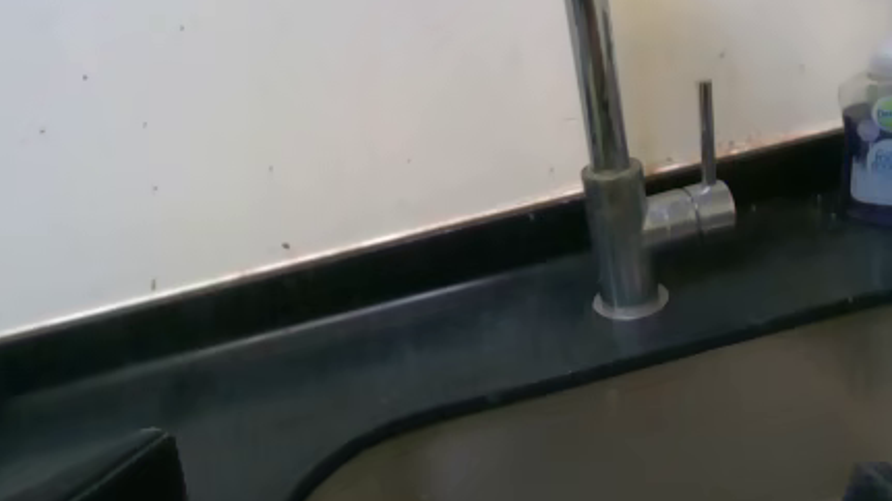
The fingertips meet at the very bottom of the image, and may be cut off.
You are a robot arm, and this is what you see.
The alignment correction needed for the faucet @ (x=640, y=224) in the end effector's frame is 3.0 in right and 4.4 in down.
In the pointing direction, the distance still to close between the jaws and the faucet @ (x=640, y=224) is 12.2 in.
